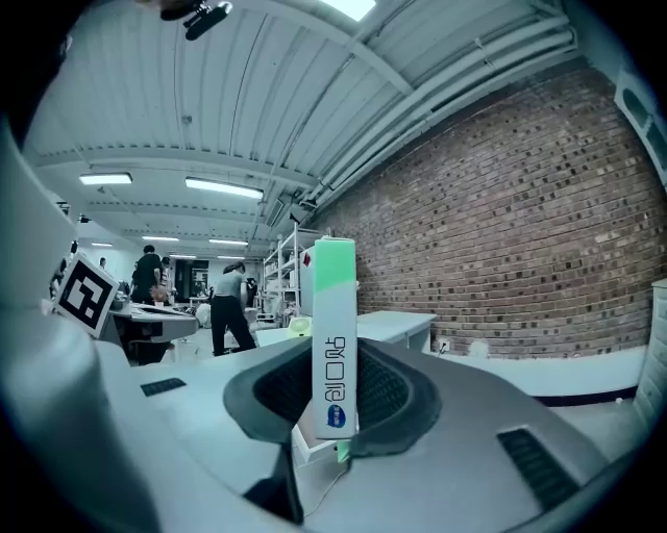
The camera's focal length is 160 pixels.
Guess how far pixel (248, 147) is from the lens. Answer in cm. -> about 175.2 cm
Pixel (446, 268) or pixel (469, 245): which one is farther away from the camera? -> pixel (446, 268)
Is it the case that pixel (361, 180) lies farther from the camera than pixel (380, 181)? Reply YES or NO. -> YES
